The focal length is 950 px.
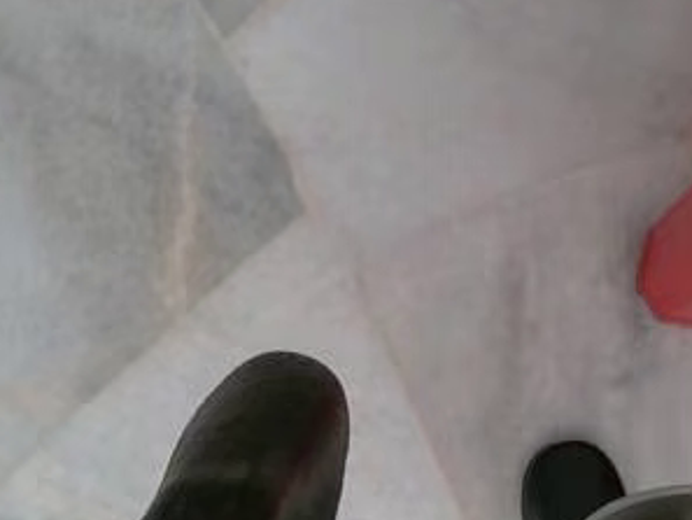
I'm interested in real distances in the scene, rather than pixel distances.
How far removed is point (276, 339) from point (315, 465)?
1.864ft

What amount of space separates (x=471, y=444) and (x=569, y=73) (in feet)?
0.853

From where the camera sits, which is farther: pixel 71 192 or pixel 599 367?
pixel 71 192

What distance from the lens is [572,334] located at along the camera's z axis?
62.5 cm

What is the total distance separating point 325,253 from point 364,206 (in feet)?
0.135

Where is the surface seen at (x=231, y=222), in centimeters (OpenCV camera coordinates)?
(-7.6, -2.4, 66.7)

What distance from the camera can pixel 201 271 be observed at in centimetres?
66.6

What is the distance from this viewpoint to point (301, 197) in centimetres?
66.3

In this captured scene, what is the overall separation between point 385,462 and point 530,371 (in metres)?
0.114

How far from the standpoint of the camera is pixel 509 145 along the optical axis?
0.648 metres

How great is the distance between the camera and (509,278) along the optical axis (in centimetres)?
63.6

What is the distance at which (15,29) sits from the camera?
707mm

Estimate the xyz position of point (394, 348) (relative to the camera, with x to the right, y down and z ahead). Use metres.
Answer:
(0.032, 0.060, 0.640)

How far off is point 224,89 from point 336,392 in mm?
596

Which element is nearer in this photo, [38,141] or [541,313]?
[541,313]

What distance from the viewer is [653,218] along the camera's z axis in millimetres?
628

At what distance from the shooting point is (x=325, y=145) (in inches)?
26.20

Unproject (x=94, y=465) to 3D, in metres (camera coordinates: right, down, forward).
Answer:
(-0.168, 0.139, 0.658)

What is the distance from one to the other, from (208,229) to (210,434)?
589 mm

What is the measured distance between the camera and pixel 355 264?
2.138 feet
